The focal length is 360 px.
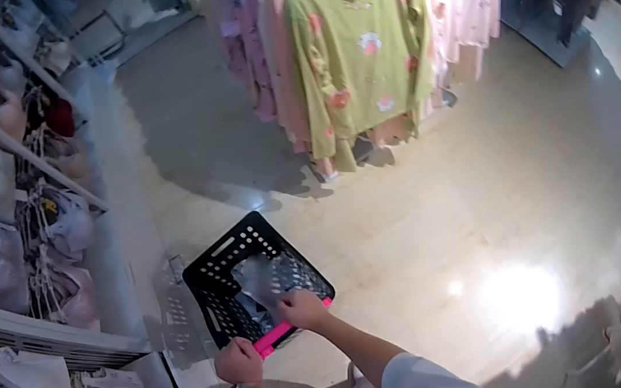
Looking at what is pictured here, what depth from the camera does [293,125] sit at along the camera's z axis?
4.118 ft

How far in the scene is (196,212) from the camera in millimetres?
1868

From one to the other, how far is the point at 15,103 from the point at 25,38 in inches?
22.26

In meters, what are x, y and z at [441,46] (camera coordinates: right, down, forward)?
(0.477, -0.501, 1.110)

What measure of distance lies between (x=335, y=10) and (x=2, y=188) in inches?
41.90

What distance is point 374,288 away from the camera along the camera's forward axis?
5.005 feet

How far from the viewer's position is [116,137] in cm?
184.7

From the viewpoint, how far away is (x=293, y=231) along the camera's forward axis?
1694mm

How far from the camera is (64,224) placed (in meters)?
0.994

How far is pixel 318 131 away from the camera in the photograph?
1.068m

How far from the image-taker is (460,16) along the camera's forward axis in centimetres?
105.2

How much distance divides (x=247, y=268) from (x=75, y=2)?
2.094 metres

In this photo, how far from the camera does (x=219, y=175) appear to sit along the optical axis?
1833 millimetres

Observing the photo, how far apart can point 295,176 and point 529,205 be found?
1.173m

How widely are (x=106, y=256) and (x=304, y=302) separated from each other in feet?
3.175

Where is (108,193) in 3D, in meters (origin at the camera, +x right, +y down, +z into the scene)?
(-0.903, 0.007, 1.420)

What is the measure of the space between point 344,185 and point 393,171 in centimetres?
25.0

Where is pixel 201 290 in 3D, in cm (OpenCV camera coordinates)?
(-38.3, 35.3, 120.9)

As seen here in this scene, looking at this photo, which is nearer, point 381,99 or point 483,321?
point 381,99

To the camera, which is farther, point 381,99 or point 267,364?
point 267,364
